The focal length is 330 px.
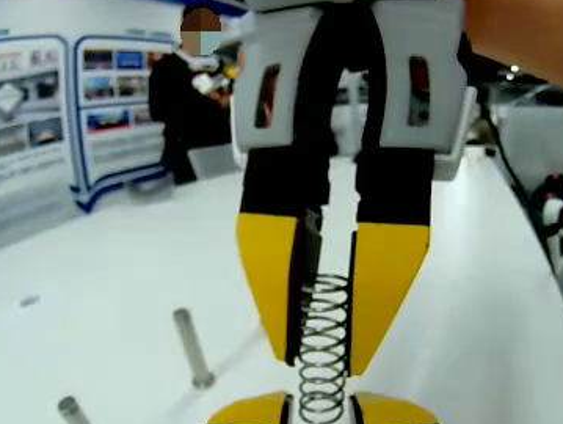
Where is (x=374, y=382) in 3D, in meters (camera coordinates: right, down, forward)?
(0.057, 0.107, 0.184)

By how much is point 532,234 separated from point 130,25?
2.707 metres

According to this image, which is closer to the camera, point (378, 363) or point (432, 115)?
point (432, 115)

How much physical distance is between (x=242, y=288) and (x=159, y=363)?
0.442 feet

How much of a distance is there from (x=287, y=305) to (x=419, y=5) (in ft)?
0.355

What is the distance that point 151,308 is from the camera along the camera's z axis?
317 mm

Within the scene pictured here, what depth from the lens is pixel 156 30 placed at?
7.454 feet

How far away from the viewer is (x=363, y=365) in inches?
3.39

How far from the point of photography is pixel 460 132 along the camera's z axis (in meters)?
0.084

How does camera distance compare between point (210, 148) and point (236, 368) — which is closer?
point (236, 368)

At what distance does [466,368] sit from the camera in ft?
0.579

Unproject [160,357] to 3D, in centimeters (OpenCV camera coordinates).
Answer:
(-9.9, 11.3, 23.5)

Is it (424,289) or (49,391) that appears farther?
(424,289)

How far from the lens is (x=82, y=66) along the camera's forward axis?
5.968 feet

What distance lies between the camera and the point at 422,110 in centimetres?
9.2

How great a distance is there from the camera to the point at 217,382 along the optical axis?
0.666ft

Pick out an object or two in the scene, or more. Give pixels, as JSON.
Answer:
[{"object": "spring", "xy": [322, 355]}]

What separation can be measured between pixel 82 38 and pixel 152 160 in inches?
43.48
